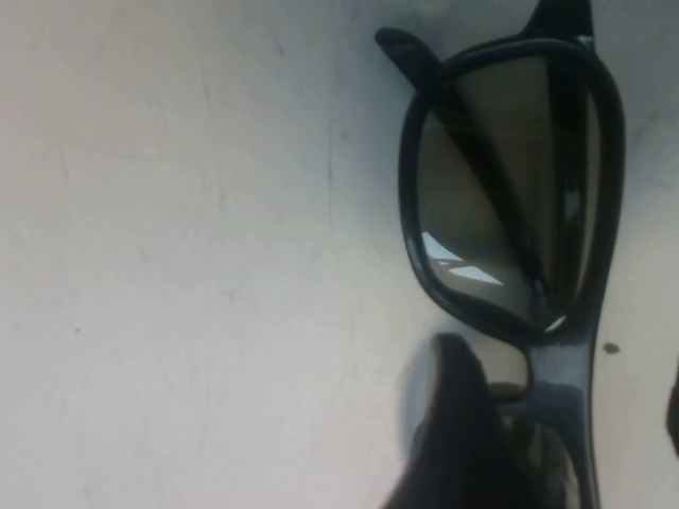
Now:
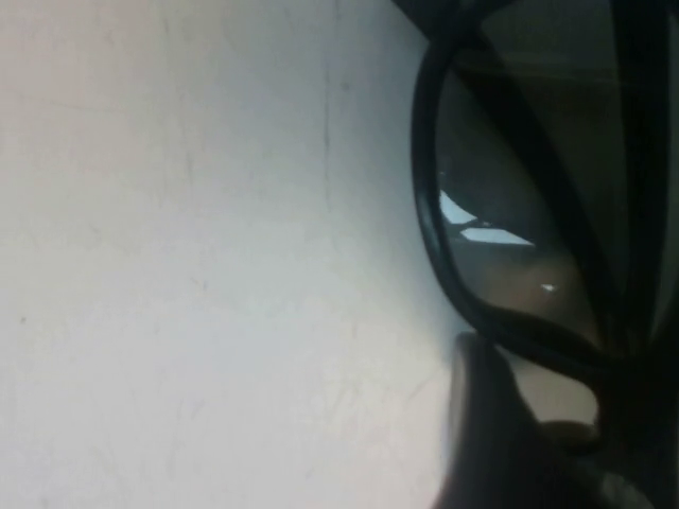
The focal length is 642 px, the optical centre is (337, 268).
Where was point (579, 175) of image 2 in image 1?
[521, 200]
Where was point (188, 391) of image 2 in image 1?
[216, 384]
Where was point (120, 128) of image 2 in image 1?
[167, 172]
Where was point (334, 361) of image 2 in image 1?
[336, 352]
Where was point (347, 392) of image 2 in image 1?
[346, 378]
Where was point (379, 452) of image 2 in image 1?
[372, 427]
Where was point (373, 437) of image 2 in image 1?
[368, 414]
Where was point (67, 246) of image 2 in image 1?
[119, 267]
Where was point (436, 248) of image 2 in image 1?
[417, 258]
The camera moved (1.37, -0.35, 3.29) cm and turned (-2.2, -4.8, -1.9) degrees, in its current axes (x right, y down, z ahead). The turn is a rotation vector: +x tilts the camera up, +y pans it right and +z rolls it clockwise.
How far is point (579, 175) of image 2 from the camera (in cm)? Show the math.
In image 1: (521, 200)
Lens distortion: small
With the camera's turn undone = (521, 200) rotated by (2.2, 4.8, 1.9) degrees = (584, 180)
Disparity in x = 584 - 579 = 5 px, too small to triangulate
Estimated depth ≈ 11.3 cm
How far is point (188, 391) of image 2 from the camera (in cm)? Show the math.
In image 1: (216, 384)
Lens distortion: small
With the camera's turn undone = (216, 384) rotated by (2.2, 4.8, 1.9) degrees = (268, 354)
Disparity in x = 268 - 188 = 80 px
Pixels from centre = 268 - 337 = -69 px
Depth = (focal length * move right - pixels from centre * move ahead) / disparity = (642 * 1.37 - (-69) * 3.29) / 80 = (879.54 - (-227.01)) / 80 = 1106.55 / 80 = 13.8 cm
